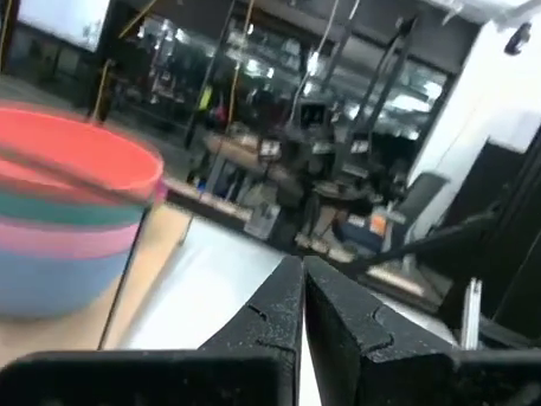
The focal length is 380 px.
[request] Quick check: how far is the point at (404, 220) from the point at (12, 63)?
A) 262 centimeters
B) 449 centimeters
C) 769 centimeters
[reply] B
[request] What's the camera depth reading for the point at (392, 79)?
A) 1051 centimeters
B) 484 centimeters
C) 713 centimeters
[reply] B
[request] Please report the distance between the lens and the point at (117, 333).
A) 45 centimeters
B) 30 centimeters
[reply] B
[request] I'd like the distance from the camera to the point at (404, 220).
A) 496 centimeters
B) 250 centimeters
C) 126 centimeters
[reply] B
